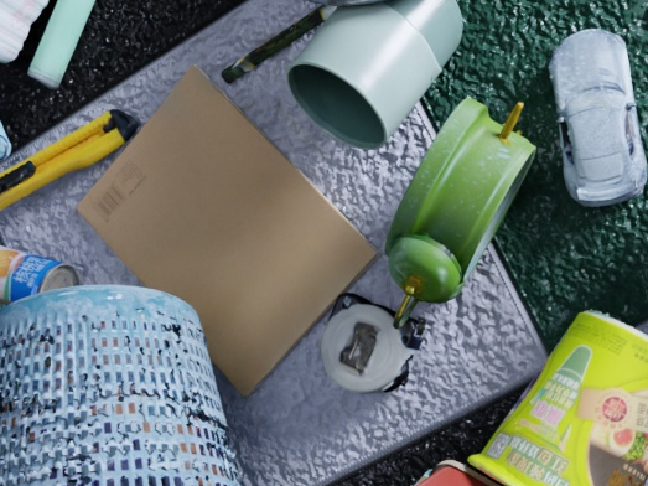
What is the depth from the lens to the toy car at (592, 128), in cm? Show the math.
Edges: (581, 30), (611, 204)
Actual span across the view ≈ 11.8 cm
Span in pixels = √((611 − 581)² + (204 − 30)²) = 177 px
Focal length ≈ 1140 px
Depth = focal length × actual span ÷ span in pixels = 1140 × 11.8 ÷ 177 = 76.0 cm
